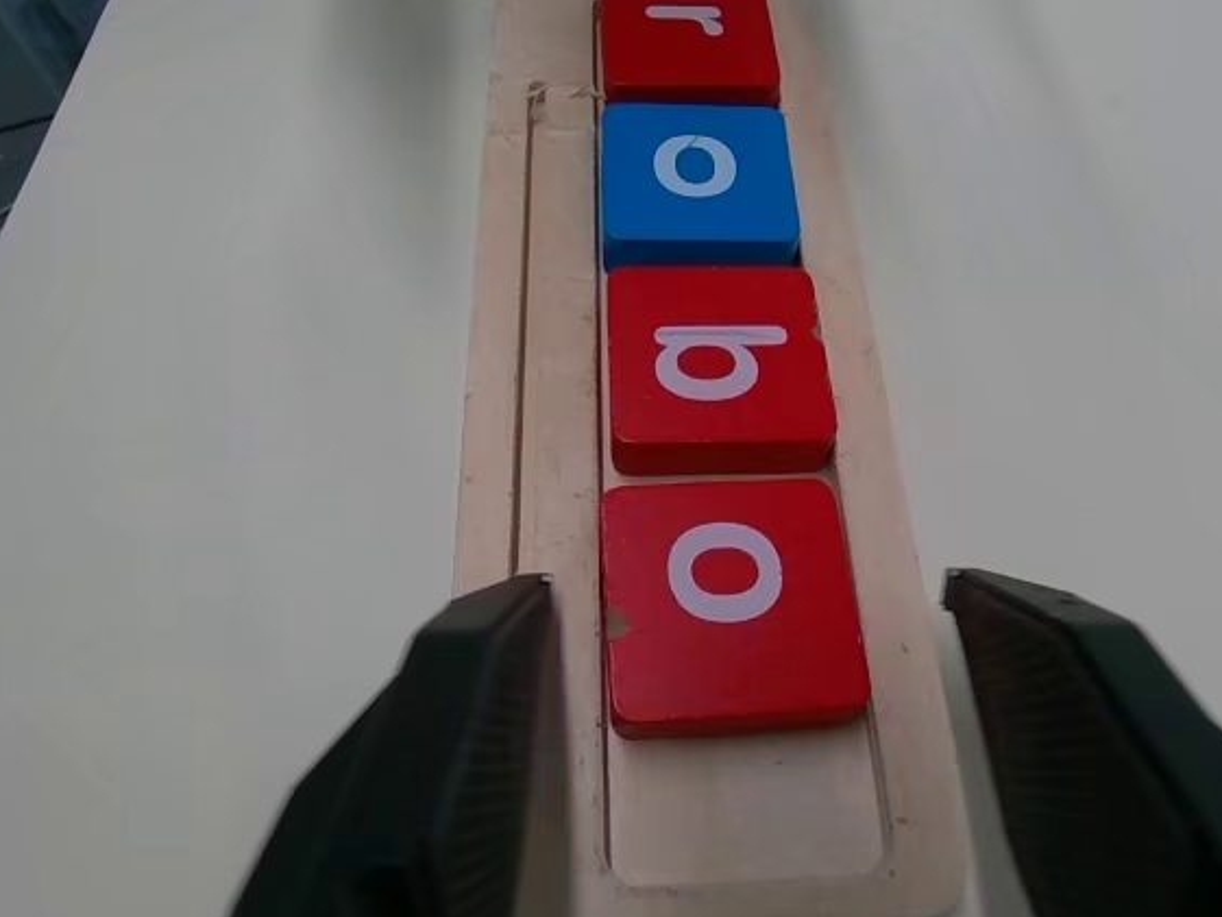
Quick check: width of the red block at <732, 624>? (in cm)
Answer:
3 centimetres
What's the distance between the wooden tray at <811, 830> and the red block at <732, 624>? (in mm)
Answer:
26 millimetres
